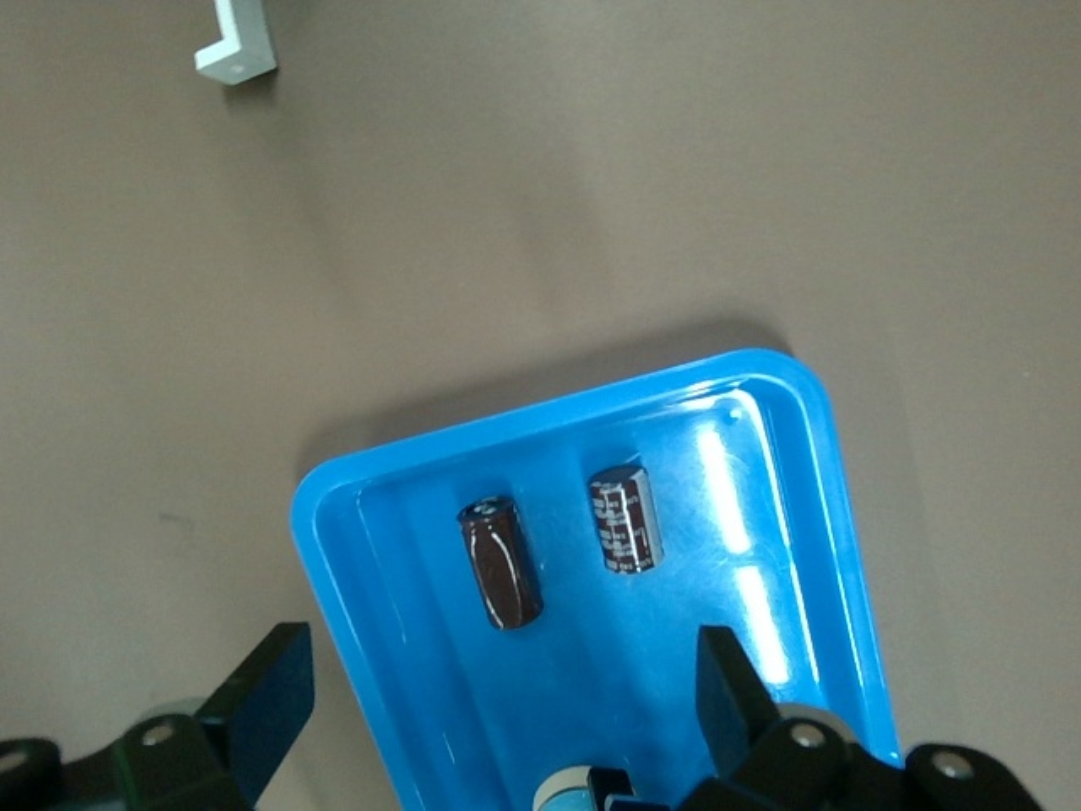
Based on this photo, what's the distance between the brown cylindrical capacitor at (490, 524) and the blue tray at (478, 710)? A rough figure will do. 13 cm.
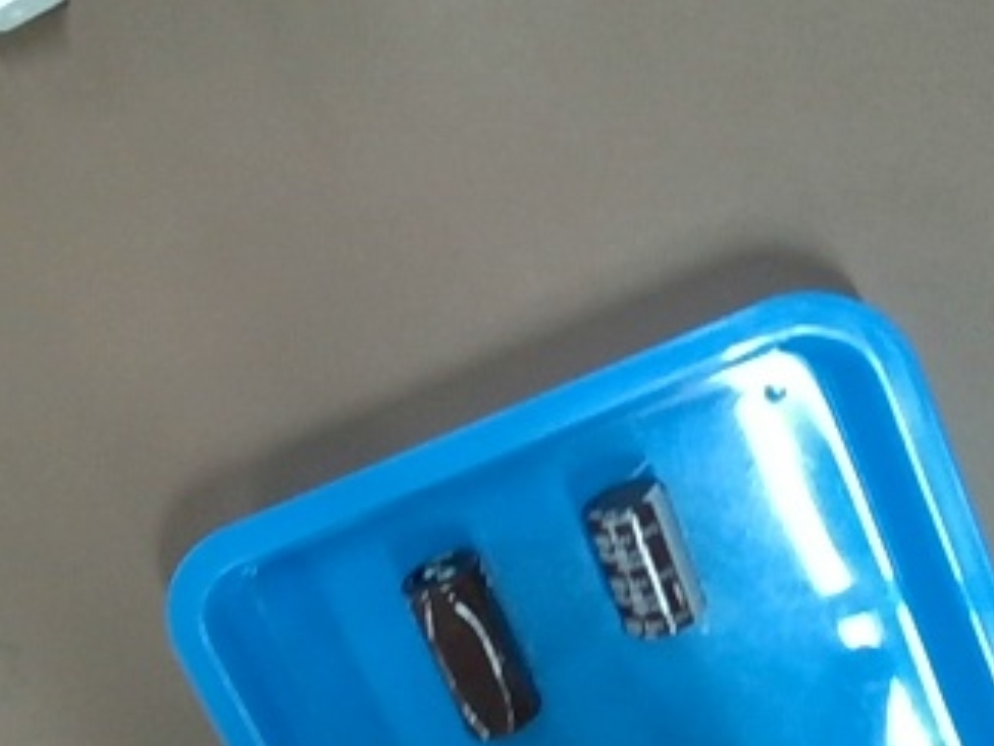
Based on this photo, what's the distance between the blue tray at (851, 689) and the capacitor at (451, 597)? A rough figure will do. 15 cm.
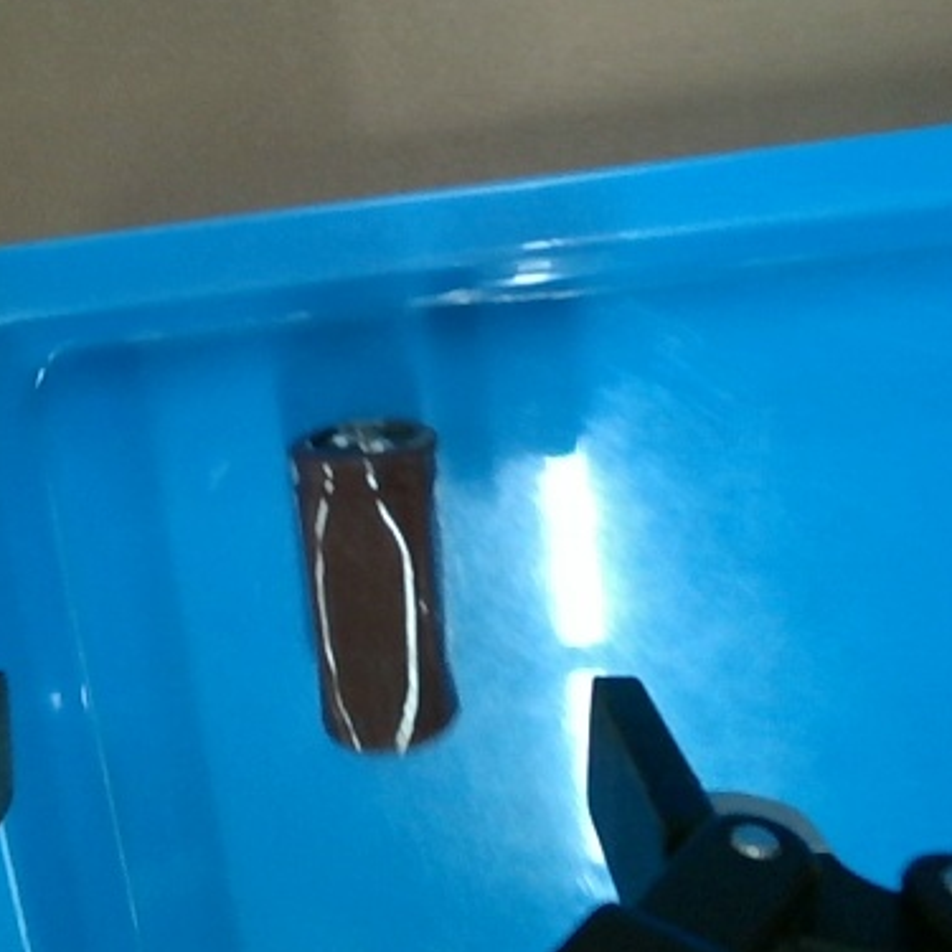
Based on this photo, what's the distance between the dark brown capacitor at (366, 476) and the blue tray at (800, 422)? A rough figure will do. 10 cm.
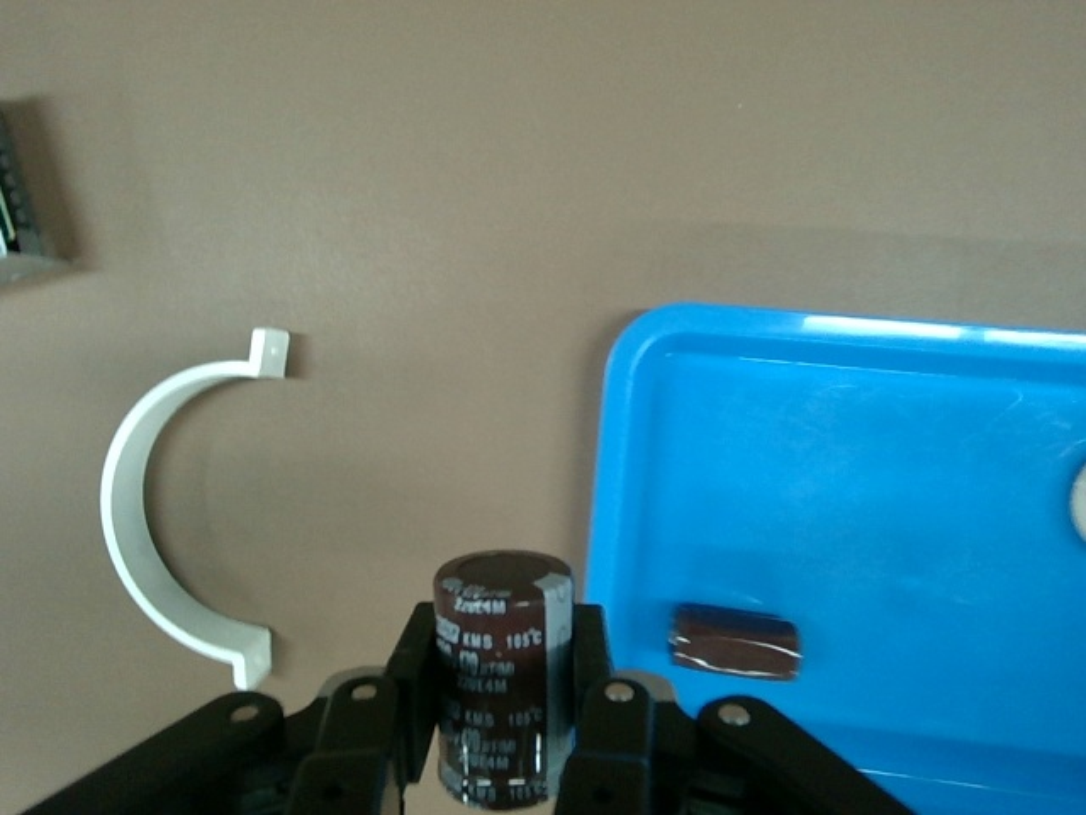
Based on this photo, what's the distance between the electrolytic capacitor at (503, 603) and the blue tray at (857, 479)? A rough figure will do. 27 cm.
